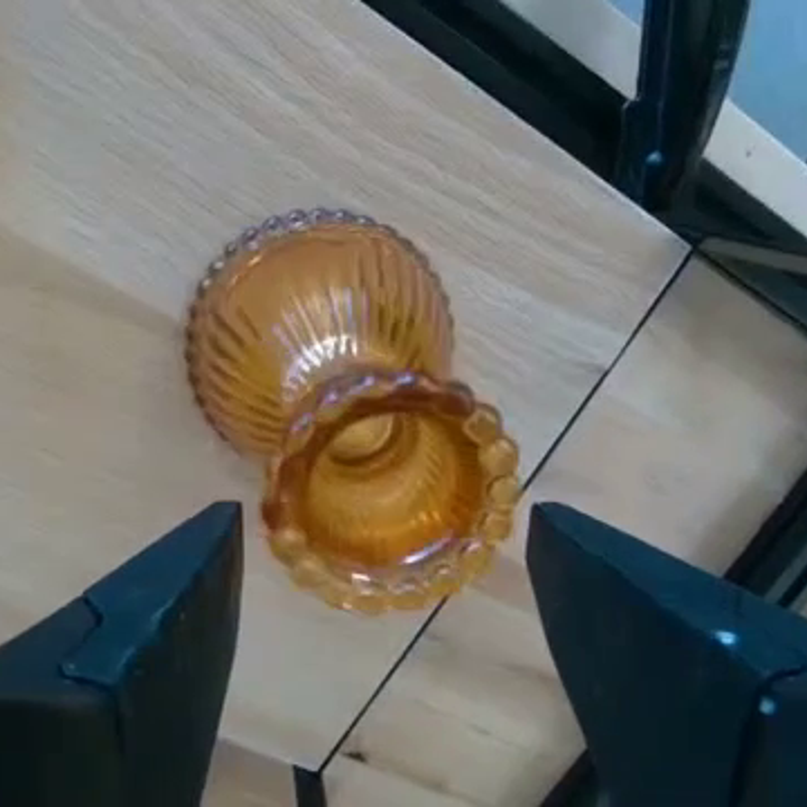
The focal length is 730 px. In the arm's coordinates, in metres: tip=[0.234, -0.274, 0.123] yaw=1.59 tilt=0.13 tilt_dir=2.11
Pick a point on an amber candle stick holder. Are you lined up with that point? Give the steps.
Amber candle stick holder: at (319, 326)
Where the gripper would land: (392, 518)
Gap right in the picture ≈ -0.008 m
Gap up in the picture ≈ 0.023 m
Picture right, in the arm's axes = (cos(yaw), sin(yaw)) = (cos(1.59), sin(1.59)) = (-0.019, 1.000)
Picture up, in the arm's axes = (-sin(yaw), cos(yaw)) = (-1.000, -0.019)
Move = gap right × picture right + gap up × picture up = -0.008 × (-0.019, 1.000) + 0.023 × (-1.000, -0.019) = (-0.023, -0.008) m
Target = tip + move = (0.234, -0.274) + (-0.023, -0.008) = (0.211, -0.282) m
Length of the move = √((-0.023)² + (-0.008)²) = 0.024 m
Lined up (within 0.02 m)? 0.024 ≥ 0.02, so no
